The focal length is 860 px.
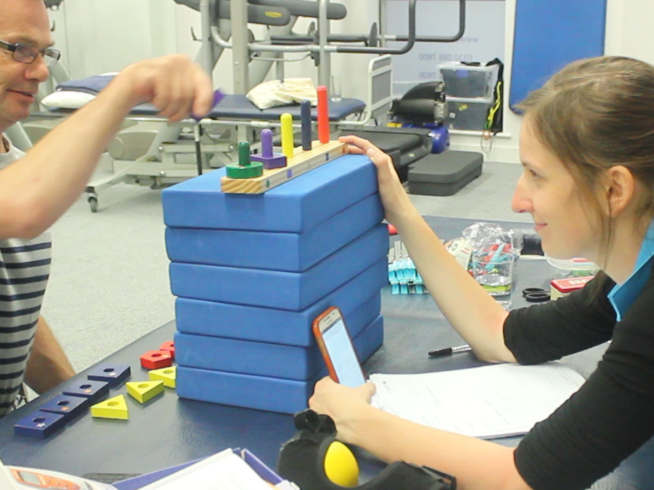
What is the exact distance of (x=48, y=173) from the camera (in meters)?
1.05

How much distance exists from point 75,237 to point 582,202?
351cm

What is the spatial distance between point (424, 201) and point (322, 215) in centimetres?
348

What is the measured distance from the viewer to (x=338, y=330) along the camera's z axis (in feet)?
4.07

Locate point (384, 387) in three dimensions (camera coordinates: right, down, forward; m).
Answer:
(0.09, 0.21, 1.27)

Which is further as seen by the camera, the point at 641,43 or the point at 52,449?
the point at 641,43

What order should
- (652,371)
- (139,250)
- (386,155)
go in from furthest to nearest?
(139,250)
(386,155)
(652,371)

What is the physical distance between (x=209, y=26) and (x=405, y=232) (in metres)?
3.65

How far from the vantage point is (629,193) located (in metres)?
1.02

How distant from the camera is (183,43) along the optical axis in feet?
20.0

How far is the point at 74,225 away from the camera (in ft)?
14.5

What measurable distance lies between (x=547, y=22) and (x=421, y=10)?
1.04 m

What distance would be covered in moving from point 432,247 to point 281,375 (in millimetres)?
396

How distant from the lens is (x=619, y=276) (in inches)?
44.1

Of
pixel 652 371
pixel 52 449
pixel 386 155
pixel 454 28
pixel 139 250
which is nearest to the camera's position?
pixel 652 371

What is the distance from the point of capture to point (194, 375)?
125 centimetres

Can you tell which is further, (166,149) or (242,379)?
(166,149)

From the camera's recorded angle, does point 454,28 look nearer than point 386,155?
No

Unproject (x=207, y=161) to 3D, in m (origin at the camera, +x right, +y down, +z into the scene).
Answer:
(-0.69, -0.49, 5.02)

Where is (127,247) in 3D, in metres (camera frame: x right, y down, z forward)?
(-0.93, 0.01, 4.02)

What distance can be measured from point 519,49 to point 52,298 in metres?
3.45

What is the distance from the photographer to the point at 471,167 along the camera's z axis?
16.4 ft

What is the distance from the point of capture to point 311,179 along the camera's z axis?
122cm
